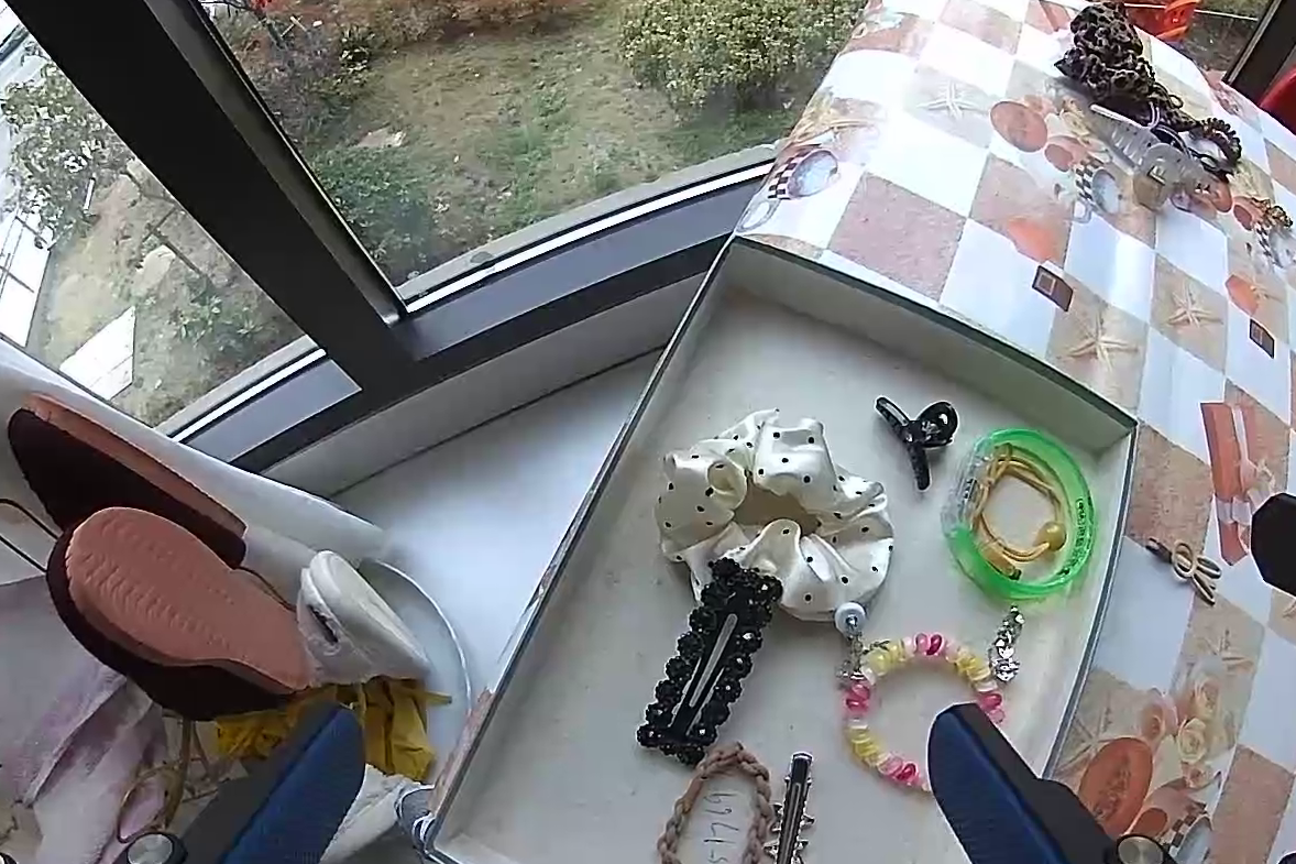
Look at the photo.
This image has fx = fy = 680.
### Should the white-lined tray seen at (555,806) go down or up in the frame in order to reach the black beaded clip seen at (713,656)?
Up

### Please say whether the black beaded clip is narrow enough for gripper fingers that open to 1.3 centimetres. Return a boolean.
False

